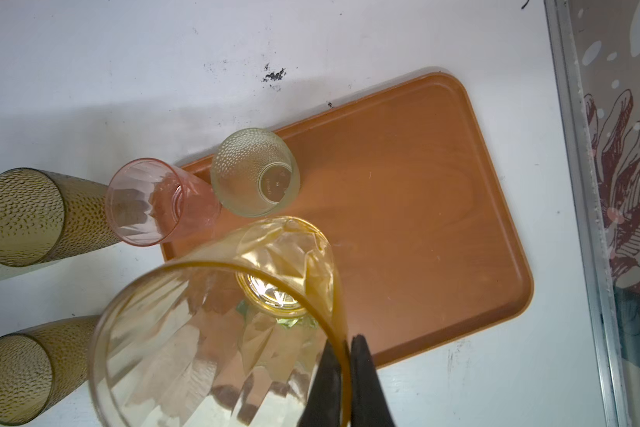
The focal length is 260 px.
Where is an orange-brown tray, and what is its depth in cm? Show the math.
Position in the image: (402, 198)
Edges: (356, 101), (445, 341)
Size in the image = √((445 - 356)² + (341 - 101)²) = 256 px
Physical size ≈ 27.4 cm
Depth = focal length · physical size / size in the image = 260 · 27.4 / 256 = 27.8 cm
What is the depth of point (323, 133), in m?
0.306
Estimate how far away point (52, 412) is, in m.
0.301
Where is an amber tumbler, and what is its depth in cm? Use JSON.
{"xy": [41, 221], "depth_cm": 21.3}
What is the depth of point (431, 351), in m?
0.293
